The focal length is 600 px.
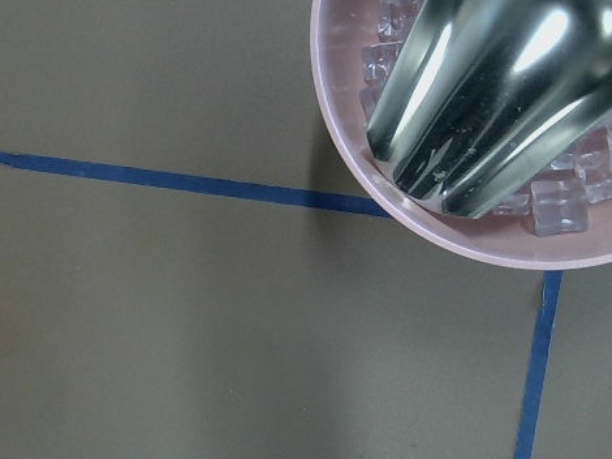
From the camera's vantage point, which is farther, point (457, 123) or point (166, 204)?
point (166, 204)

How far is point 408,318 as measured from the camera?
0.360 m

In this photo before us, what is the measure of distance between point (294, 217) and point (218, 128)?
7.1cm

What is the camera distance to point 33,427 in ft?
1.275

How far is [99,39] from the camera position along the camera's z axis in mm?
376

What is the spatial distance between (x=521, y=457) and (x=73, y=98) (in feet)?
1.153

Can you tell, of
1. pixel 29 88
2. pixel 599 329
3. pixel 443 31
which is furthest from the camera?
pixel 29 88

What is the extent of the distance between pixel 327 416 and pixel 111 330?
14.8 cm

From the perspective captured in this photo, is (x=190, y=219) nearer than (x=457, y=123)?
No

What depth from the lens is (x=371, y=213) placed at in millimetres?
361

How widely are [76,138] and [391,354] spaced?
0.237 meters

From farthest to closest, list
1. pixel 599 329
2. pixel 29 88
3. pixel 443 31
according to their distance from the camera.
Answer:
pixel 29 88
pixel 599 329
pixel 443 31

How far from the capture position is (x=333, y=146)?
14.29 inches

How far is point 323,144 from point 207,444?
0.662ft

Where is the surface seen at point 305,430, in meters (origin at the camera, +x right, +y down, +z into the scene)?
(0.000, 0.125, 0.369)

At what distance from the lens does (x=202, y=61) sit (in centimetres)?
36.9

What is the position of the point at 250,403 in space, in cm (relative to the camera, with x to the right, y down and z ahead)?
(-3.5, 10.9, 37.2)

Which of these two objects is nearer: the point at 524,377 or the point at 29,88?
the point at 524,377

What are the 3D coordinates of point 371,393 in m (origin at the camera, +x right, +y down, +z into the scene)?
(0.040, 0.100, 0.364)

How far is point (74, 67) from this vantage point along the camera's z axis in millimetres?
378

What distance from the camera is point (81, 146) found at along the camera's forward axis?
379 mm

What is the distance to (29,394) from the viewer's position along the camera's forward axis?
0.388m

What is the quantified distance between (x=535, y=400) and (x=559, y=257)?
0.411 feet
